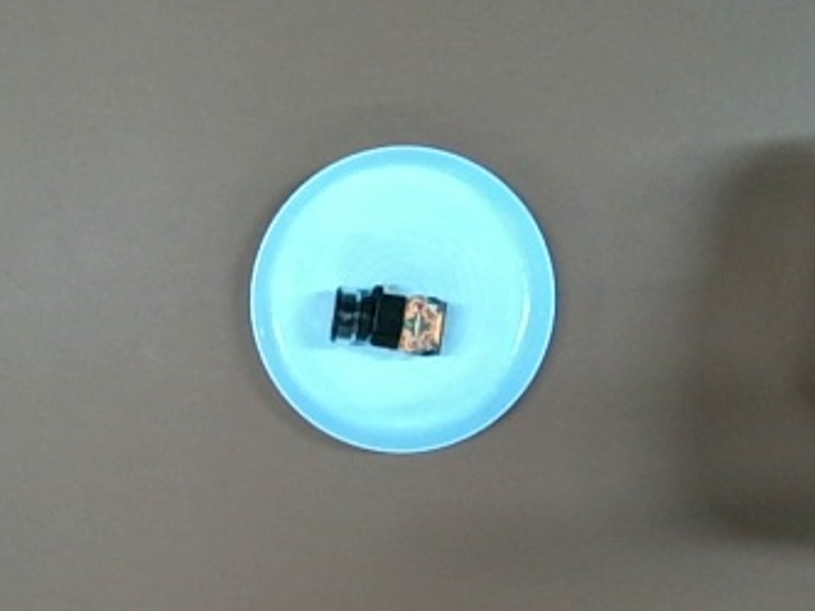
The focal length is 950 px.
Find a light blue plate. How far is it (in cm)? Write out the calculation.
Position in the image: (403, 219)
Edge pixels: (402, 148), (402, 452)
Span in pixels = 452 - 148 = 304 px
Physical span ≈ 18.7 cm
Depth = focal length * physical span / span in pixels = 950 * 18.7 / 304 = 58.4 cm
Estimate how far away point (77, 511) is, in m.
0.618
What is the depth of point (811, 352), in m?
0.610
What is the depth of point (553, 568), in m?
0.627
